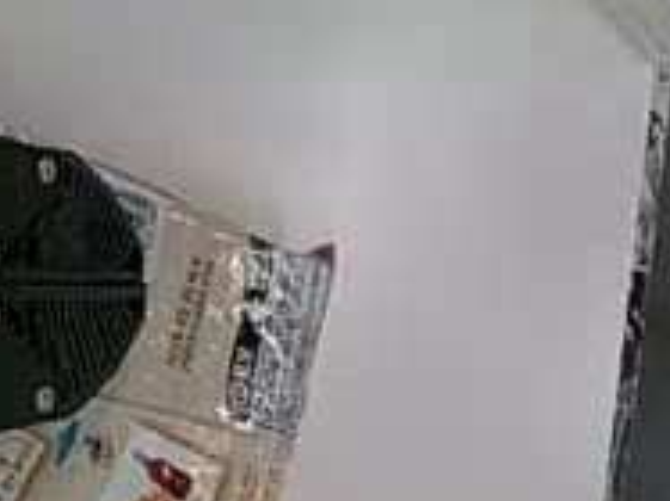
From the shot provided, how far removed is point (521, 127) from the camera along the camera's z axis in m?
0.42

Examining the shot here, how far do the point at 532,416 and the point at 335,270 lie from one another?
5.96 inches

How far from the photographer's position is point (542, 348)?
409mm

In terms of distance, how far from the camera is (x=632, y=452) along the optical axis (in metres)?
1.89

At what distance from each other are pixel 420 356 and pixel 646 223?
6.228ft

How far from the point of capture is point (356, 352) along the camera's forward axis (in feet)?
1.05

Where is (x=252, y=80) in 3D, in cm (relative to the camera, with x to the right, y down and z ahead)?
(-3.1, -6.5, 30.3)

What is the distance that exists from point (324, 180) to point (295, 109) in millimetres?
31

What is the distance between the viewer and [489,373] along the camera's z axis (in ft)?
1.24

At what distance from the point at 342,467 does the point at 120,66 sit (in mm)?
172

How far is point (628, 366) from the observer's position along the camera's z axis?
1931mm

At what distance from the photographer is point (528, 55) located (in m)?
0.43

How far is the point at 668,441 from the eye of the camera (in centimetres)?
202.2

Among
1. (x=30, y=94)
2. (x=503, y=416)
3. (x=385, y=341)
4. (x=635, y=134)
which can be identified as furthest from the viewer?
(x=635, y=134)

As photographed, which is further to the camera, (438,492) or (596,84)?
(596,84)

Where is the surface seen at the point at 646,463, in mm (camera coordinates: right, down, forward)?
(802, 550, 1934)

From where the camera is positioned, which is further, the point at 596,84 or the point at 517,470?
the point at 596,84

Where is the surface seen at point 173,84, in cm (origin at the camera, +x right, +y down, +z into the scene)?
(-5.6, -5.8, 28.0)

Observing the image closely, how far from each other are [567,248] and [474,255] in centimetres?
8.6

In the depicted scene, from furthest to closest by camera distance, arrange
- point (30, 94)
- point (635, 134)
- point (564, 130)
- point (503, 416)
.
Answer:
point (635, 134), point (564, 130), point (503, 416), point (30, 94)

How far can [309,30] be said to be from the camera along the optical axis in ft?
1.07

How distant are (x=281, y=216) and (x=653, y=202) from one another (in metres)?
2.02

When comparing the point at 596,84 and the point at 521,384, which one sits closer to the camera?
the point at 521,384
